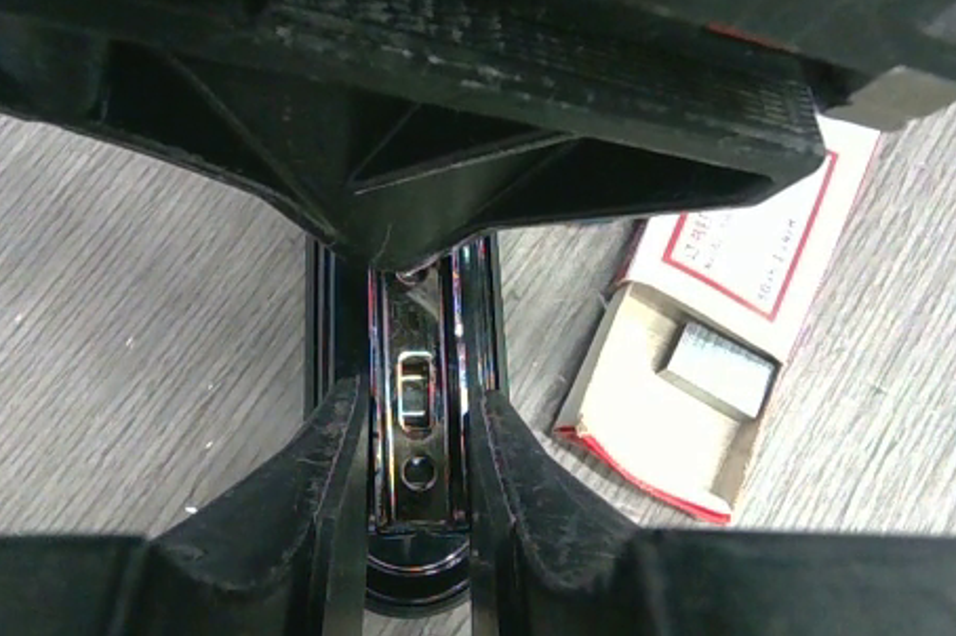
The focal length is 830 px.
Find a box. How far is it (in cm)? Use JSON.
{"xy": [714, 287], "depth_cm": 16.4}
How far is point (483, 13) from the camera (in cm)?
5.4
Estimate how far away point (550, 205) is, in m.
0.103
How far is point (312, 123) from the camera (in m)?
0.090
